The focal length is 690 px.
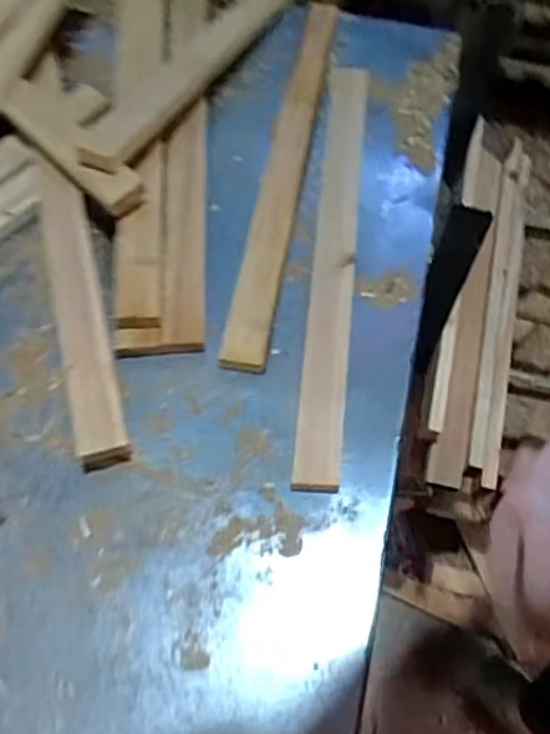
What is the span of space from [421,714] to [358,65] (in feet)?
3.345

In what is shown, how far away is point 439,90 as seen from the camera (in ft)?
2.624

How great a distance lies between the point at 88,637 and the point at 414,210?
513 millimetres

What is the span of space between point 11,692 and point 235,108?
0.636 metres

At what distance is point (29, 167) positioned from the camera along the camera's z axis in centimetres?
73.6

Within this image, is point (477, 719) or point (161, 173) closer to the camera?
point (161, 173)

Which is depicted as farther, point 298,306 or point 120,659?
point 298,306

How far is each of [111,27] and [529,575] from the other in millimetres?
827

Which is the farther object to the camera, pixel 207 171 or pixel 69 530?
pixel 207 171

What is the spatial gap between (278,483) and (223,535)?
62mm

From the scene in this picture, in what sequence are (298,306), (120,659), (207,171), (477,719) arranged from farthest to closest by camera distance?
(477,719) → (207,171) → (298,306) → (120,659)

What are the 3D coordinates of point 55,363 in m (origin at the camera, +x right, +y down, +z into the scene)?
(-0.201, -0.003, 0.654)

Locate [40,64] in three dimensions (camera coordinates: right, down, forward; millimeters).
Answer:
(-263, -341, 807)

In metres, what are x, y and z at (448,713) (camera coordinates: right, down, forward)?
(0.296, 0.591, 1.159)

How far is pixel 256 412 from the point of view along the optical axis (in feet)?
2.037

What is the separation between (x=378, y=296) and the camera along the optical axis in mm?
673

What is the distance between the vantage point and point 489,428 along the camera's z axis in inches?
31.70

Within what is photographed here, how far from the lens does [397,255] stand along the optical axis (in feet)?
2.287

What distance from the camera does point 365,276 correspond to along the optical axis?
0.679 metres

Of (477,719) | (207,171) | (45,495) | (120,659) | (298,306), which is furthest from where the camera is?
(477,719)

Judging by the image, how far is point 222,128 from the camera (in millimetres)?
798

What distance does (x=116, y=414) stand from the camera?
0.597 meters

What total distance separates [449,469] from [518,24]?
1000 mm
